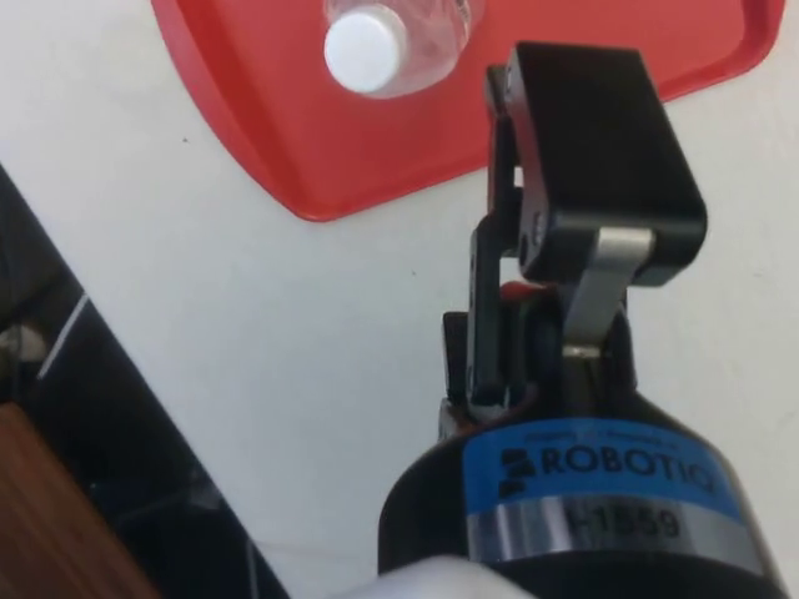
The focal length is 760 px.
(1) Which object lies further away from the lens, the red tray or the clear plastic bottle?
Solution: The red tray.
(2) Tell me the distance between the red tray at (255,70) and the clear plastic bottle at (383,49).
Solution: Roughly 0.269m.
